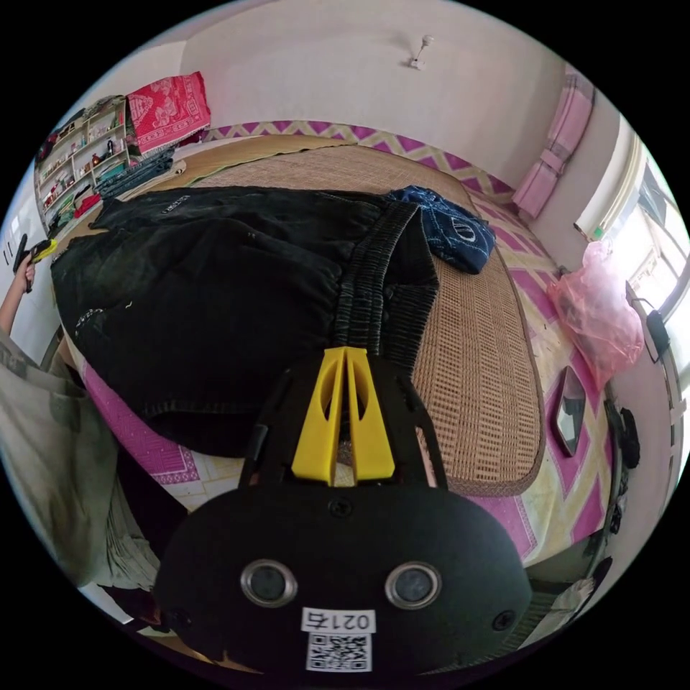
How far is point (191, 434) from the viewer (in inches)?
5.71

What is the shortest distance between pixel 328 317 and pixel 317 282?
0.04 meters

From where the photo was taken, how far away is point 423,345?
0.793 ft

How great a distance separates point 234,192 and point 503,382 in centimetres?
67.8

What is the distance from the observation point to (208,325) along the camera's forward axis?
18.2 cm

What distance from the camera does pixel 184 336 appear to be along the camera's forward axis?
0.17 metres

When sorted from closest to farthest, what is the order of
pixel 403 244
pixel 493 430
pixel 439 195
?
1. pixel 493 430
2. pixel 403 244
3. pixel 439 195

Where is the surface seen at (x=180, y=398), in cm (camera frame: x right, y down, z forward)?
(-14.1, 4.0, 13.5)

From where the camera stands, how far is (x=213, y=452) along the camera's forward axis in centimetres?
14.7

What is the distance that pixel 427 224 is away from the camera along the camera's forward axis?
357mm

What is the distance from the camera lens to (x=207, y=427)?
0.15m

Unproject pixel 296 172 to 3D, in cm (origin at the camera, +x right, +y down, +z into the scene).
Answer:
(-17.4, -60.3, 52.3)

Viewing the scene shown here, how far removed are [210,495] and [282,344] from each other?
0.16 meters

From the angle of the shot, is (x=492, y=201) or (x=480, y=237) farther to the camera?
(x=492, y=201)

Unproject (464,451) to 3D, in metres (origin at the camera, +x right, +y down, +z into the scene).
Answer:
(0.124, 0.106, 0.182)

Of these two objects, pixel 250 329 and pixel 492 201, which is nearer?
pixel 250 329

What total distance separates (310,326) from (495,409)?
0.793 feet

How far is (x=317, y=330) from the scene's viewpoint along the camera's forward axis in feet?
0.65

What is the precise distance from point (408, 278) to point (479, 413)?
194 mm

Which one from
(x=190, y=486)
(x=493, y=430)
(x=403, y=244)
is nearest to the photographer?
(x=190, y=486)

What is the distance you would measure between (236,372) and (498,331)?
0.37 meters

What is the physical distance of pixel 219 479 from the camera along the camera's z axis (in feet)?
0.47
